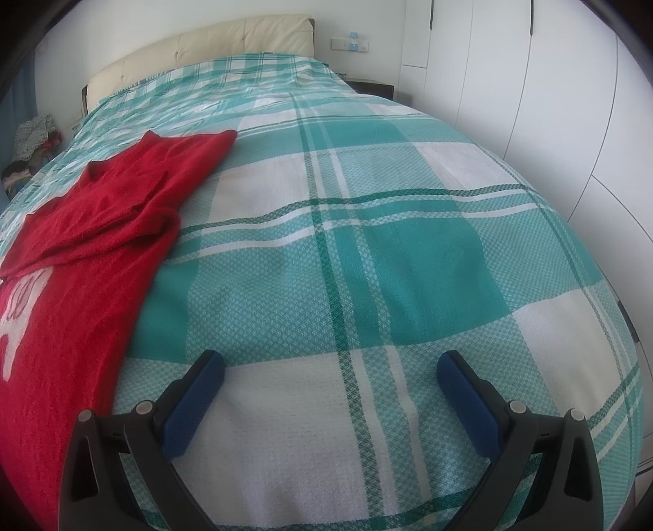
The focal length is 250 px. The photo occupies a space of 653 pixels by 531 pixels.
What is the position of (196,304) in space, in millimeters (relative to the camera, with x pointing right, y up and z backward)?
(-64, -11, -109)

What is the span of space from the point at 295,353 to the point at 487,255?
0.117 m

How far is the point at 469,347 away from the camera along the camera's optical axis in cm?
9.4

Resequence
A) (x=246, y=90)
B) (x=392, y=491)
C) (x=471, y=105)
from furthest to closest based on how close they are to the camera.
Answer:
1. (x=471, y=105)
2. (x=246, y=90)
3. (x=392, y=491)

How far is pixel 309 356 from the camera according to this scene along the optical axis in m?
0.094

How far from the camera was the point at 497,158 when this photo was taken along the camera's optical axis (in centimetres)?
19.2

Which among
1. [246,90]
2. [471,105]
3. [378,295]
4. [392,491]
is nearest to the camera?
[392,491]

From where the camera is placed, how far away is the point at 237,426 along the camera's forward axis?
7.4 cm

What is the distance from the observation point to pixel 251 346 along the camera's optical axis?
0.096 m

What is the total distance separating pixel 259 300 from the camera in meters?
0.112

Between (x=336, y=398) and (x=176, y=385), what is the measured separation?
5.7cm

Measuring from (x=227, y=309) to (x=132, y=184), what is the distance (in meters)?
0.206

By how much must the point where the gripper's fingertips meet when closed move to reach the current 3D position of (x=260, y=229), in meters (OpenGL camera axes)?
(-0.044, 0.068, -0.019)

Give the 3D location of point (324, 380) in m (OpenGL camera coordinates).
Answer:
(-0.002, -0.036, -0.087)

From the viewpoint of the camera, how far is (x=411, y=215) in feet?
0.473

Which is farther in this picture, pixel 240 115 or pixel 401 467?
pixel 240 115

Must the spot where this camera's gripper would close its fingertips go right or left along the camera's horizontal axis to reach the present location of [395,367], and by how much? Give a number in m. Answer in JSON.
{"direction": "right", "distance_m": 0.024}

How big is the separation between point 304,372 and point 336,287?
0.043m

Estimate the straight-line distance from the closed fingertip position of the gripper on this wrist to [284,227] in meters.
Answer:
0.076

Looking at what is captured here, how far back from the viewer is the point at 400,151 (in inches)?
7.57

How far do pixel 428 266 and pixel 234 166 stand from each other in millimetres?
184

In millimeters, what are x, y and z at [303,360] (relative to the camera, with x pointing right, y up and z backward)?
(-10, -30, -93)

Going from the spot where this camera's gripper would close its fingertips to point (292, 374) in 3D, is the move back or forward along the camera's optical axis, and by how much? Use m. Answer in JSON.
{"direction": "back", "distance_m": 0.041}

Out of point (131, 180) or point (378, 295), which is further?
point (131, 180)

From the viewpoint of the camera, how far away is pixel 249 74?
0.898m

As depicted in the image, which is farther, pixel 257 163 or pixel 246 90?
pixel 246 90

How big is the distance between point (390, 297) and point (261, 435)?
0.079 metres
